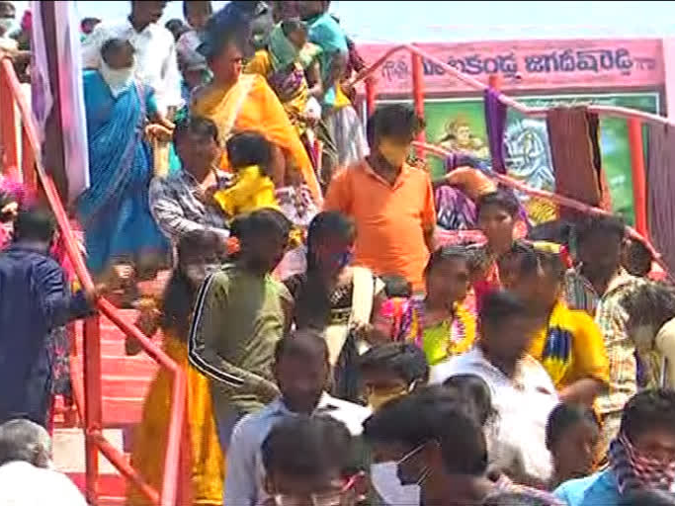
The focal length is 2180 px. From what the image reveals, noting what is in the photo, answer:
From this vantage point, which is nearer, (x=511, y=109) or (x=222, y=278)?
(x=222, y=278)

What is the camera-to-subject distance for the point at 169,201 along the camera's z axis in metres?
10.5

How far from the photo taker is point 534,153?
17333 mm

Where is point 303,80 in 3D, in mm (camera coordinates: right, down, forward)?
(-200, -1027, 12984)

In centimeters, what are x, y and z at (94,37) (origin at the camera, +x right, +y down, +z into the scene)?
(-131, -116, 1175)

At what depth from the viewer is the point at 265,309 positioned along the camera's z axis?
8132mm

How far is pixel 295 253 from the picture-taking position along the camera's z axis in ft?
36.0

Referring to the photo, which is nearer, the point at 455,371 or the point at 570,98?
the point at 455,371

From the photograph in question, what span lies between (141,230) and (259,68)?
1969mm

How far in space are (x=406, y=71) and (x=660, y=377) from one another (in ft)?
48.7

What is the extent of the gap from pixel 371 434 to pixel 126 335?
10.8ft

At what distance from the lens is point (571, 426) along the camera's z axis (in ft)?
22.5

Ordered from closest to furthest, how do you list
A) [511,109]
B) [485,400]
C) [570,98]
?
[485,400] < [511,109] < [570,98]

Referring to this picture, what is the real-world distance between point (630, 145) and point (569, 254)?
297 centimetres

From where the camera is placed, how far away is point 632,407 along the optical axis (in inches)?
248

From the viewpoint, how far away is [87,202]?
11.3 m

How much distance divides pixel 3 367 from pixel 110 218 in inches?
122

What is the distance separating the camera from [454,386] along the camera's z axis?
637cm

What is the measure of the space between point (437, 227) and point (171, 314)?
287 cm

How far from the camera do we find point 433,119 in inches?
902

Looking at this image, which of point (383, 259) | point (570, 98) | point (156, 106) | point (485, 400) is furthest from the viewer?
point (570, 98)

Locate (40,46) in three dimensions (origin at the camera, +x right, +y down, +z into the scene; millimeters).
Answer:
(-1019, -706, 7466)

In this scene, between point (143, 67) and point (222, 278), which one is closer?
point (222, 278)
